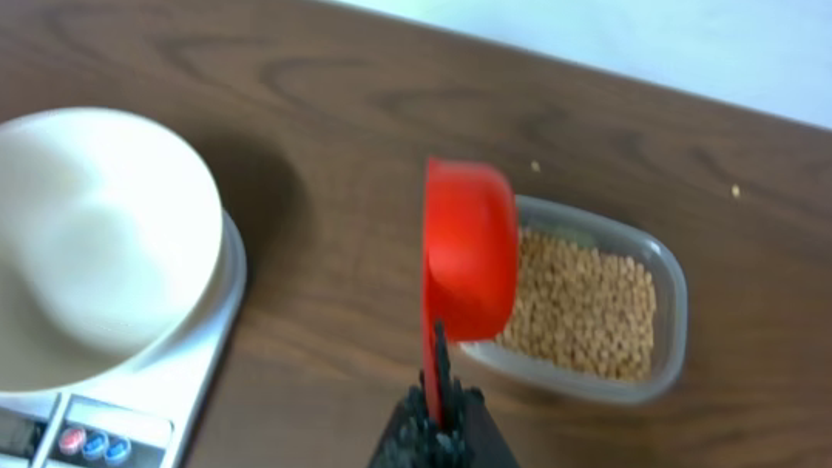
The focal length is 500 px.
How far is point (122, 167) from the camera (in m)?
0.328
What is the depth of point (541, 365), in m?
0.303
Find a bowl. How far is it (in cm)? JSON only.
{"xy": [81, 213], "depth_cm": 33.3}
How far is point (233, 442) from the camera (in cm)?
33.1
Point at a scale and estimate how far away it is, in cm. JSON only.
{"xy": [70, 450], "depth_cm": 30.2}
